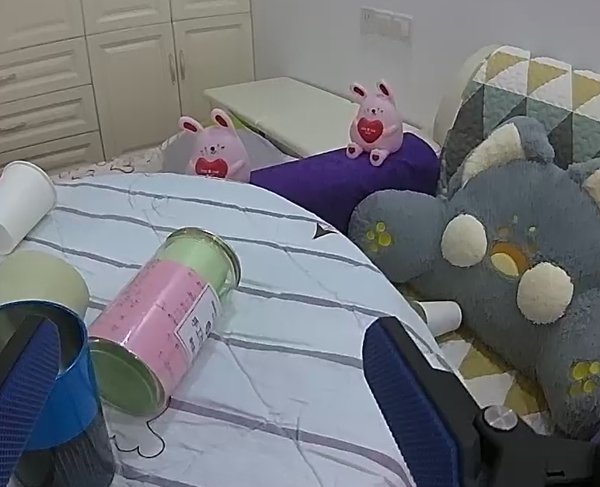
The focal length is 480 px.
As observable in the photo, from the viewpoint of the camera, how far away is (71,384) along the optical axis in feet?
0.599

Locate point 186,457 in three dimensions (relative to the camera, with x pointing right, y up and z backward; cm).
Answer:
(-6.1, -12.7, -25.7)

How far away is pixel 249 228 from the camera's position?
47.5 cm

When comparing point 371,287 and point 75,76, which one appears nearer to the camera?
point 371,287

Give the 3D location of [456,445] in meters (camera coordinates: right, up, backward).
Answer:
(0.030, -0.037, -0.080)

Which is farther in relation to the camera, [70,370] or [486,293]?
[486,293]

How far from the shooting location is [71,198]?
1.720 ft

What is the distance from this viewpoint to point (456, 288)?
2.633 ft

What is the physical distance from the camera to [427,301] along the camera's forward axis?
862 millimetres

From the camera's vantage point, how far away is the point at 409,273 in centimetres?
86.4

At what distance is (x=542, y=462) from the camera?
0.073 m

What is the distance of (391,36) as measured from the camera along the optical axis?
4.490ft

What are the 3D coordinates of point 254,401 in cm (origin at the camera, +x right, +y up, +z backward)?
(-2.6, -10.1, -29.6)

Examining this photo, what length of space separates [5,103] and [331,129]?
1.354 metres

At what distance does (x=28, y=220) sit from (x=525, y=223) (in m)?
0.702

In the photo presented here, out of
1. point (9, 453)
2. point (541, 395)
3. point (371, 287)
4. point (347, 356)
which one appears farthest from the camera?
point (541, 395)

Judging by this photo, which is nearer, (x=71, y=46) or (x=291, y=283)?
(x=291, y=283)

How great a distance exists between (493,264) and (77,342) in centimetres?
68.5

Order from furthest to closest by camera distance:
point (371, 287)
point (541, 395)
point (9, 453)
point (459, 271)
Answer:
point (459, 271)
point (541, 395)
point (371, 287)
point (9, 453)

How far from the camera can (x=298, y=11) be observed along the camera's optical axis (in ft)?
5.730

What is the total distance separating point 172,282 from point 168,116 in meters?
1.969

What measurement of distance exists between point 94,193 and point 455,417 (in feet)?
1.751

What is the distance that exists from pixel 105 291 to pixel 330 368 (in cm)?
20.2
